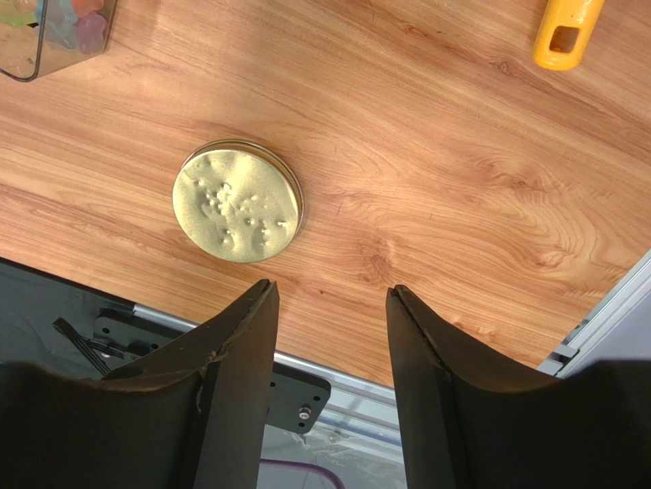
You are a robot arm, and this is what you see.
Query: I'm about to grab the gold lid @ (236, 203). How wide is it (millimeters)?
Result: The estimated width of the gold lid @ (236, 203) is 81 mm.
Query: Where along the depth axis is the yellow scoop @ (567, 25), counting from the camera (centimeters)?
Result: Looking through the camera, the yellow scoop @ (567, 25) is about 20.0 cm away.
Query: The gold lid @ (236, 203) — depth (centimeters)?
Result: The z-distance from the camera to the gold lid @ (236, 203) is 27.9 cm.
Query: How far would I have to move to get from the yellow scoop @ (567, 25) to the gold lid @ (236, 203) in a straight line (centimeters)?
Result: Between the yellow scoop @ (567, 25) and the gold lid @ (236, 203), the distance is 20.2 cm.
